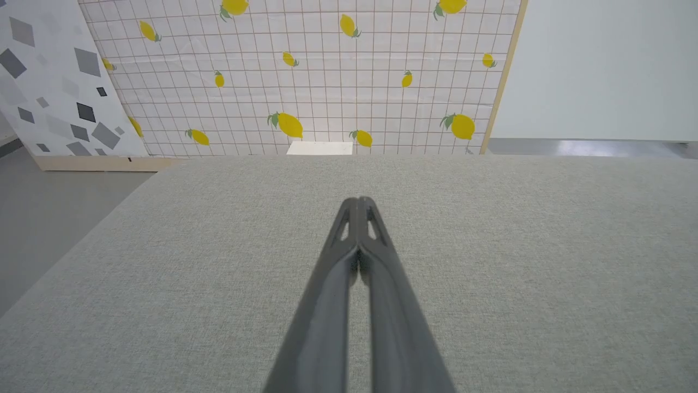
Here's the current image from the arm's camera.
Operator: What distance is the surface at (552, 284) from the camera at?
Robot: The surface at (552, 284) sits about 0.223 meters away.
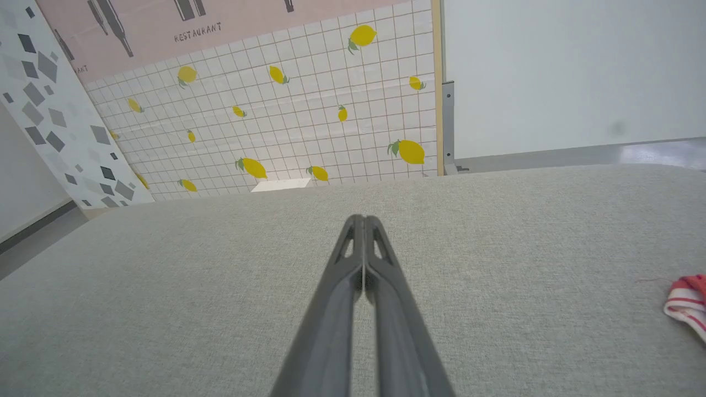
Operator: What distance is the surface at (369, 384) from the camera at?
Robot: The surface at (369, 384) sits about 0.174 meters away.
